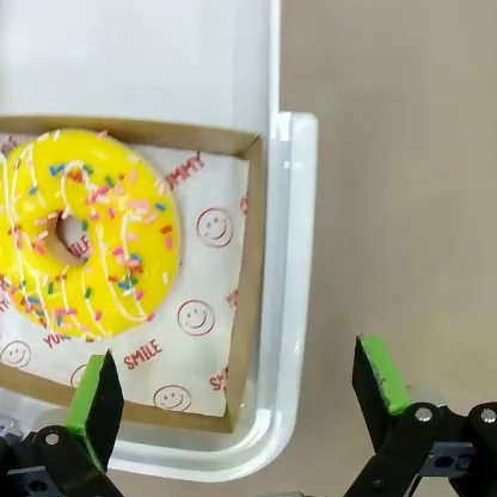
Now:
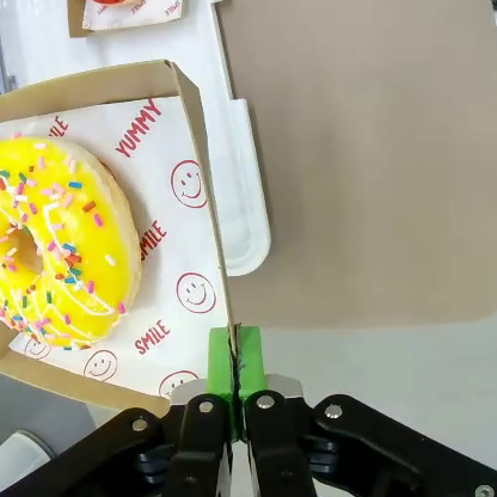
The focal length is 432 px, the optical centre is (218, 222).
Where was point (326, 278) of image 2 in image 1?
hidden
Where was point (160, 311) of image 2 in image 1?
moved
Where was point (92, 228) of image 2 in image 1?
moved
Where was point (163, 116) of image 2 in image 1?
moved
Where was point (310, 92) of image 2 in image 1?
[433, 140]
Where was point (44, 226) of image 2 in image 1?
moved
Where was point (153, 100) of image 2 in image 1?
moved
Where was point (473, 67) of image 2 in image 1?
out of view
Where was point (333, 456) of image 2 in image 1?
on the gripper
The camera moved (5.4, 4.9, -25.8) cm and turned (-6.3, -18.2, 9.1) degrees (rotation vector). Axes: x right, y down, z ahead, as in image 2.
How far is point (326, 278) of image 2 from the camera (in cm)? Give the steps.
In image 1: hidden, so can't triangulate
Depth by eye ~ 44.5 cm
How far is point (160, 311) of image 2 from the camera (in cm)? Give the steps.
In image 1: it moved, so can't triangulate
Depth by eye ~ 17.2 cm
